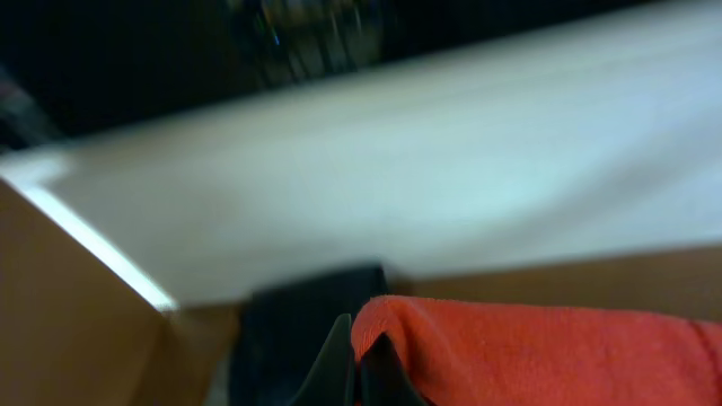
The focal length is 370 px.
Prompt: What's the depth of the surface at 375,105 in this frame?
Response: It's about 0.455 metres away.

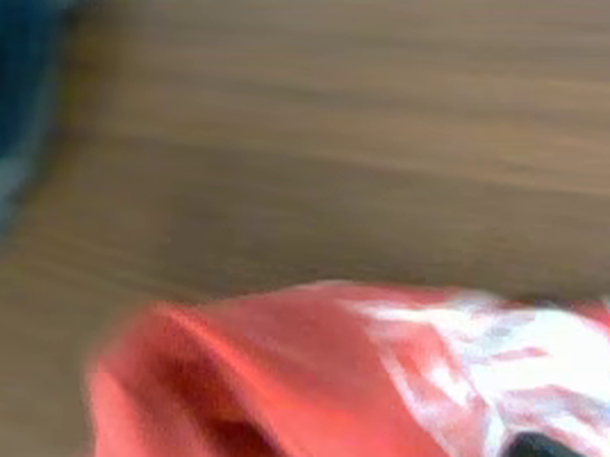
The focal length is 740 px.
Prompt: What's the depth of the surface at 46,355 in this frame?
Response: It's about 0.367 metres away.

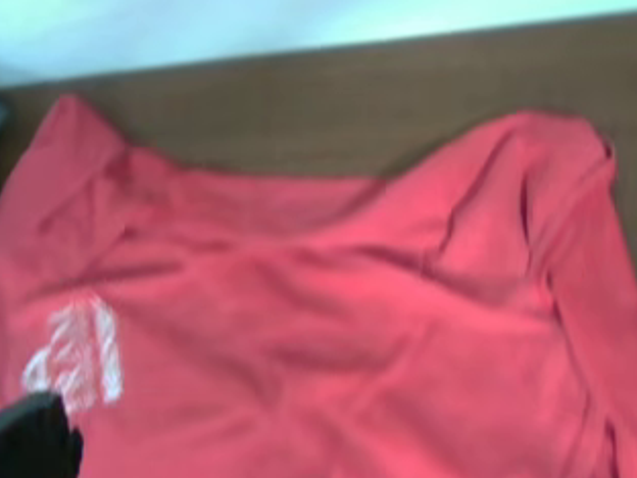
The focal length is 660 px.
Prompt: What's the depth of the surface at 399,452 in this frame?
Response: It's about 0.489 metres away.

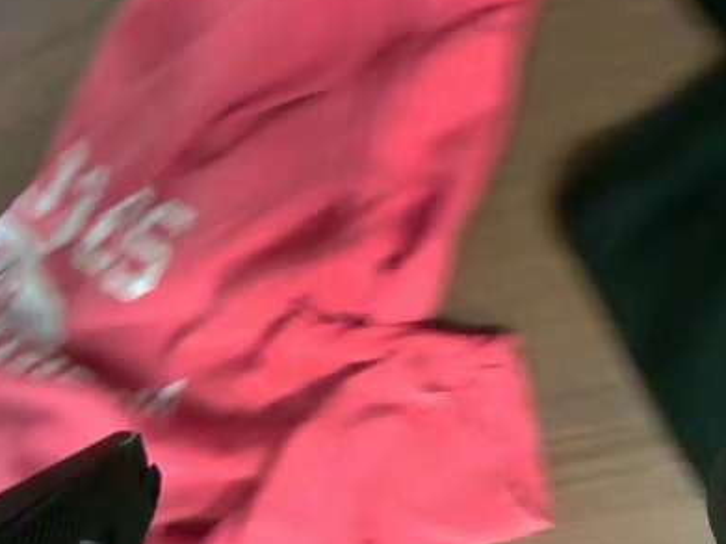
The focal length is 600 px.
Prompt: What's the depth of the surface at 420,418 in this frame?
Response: It's about 0.281 metres away.

